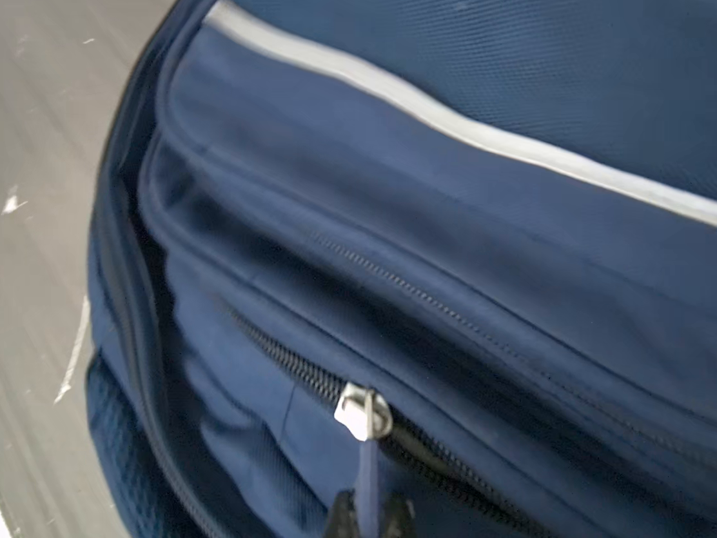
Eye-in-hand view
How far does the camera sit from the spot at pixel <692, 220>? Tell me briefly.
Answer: Seen from the camera, the spot at pixel <692, 220> lies at a depth of 111 mm.
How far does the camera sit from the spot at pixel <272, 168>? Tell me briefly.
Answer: Seen from the camera, the spot at pixel <272, 168> lies at a depth of 138 mm.
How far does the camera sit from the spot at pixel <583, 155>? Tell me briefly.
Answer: Seen from the camera, the spot at pixel <583, 155> lies at a depth of 121 mm.
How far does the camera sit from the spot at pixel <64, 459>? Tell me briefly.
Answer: Seen from the camera, the spot at pixel <64, 459> lies at a depth of 274 mm.
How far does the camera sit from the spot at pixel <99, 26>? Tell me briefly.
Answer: Seen from the camera, the spot at pixel <99, 26> lies at a depth of 335 mm.
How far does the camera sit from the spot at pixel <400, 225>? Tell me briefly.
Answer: Seen from the camera, the spot at pixel <400, 225> lies at a depth of 123 mm.
